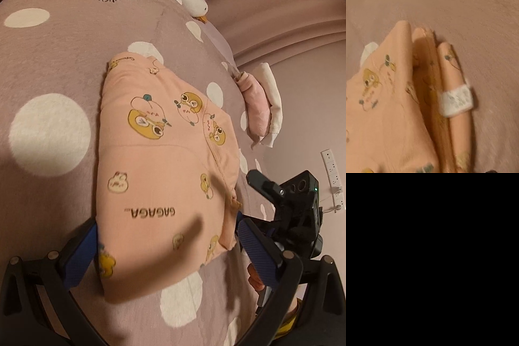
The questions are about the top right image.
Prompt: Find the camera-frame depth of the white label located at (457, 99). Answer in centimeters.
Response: about 12.8 centimeters

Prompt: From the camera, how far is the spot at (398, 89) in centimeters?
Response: about 11.3 centimeters

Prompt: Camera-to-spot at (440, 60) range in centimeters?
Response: about 15.6 centimeters

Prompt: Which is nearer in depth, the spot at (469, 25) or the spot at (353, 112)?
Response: the spot at (469, 25)

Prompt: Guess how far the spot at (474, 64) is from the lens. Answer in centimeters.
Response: about 13.9 centimeters

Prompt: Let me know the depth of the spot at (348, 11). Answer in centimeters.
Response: about 32.7 centimeters

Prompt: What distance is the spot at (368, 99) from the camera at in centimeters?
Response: about 18.7 centimeters

